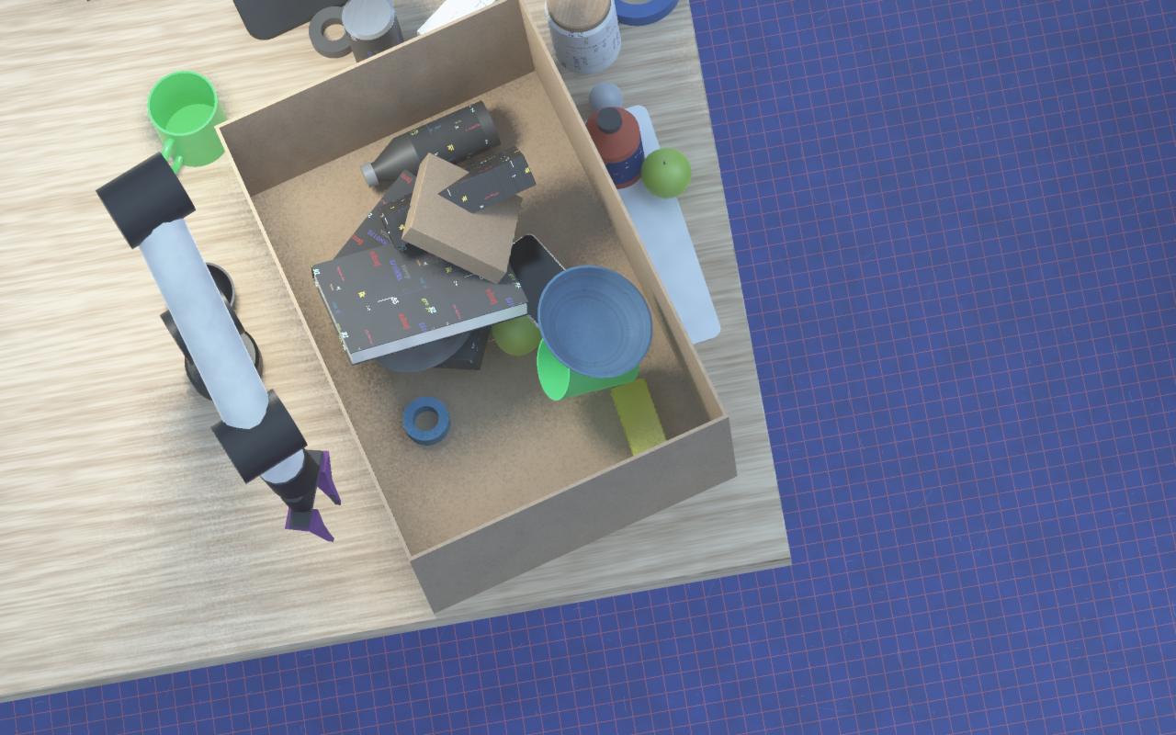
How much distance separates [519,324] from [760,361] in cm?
96.6

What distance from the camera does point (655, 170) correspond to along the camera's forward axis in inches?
172.00

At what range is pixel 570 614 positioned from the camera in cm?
510.5

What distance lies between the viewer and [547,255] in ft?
14.225

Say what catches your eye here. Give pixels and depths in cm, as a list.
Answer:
- book (409, 299): 423.7 cm
- mug (186, 118): 450.4 cm

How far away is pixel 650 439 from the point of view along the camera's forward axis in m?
4.282

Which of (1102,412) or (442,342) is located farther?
(1102,412)

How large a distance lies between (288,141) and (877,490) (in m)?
1.182

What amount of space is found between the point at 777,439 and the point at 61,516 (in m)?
1.236

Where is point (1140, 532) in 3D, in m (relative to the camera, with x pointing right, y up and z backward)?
(0.787, -0.235, -5.074)

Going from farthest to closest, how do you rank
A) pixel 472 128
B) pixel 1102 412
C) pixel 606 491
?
pixel 1102 412 > pixel 472 128 > pixel 606 491

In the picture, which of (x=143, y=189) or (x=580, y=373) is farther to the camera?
(x=580, y=373)

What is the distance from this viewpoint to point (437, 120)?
4416 mm

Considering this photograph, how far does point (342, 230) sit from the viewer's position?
443.6cm

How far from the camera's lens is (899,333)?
5206 mm

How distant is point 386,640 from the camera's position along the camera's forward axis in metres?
5.115

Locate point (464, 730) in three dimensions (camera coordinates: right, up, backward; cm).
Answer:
(-17.5, -51.6, -506.0)

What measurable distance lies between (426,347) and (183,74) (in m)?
0.472
